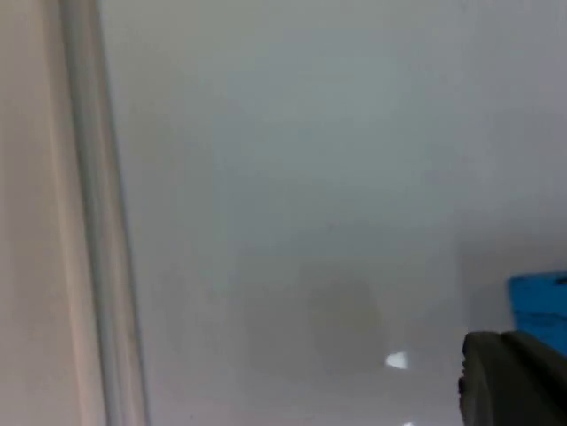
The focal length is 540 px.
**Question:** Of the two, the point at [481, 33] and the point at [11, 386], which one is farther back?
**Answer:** point at [481, 33]

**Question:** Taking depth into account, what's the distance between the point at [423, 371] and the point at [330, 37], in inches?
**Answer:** 4.5

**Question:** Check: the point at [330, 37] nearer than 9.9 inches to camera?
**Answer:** Yes

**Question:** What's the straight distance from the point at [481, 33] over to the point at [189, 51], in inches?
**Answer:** 4.1

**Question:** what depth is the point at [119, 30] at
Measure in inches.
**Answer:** 6.9

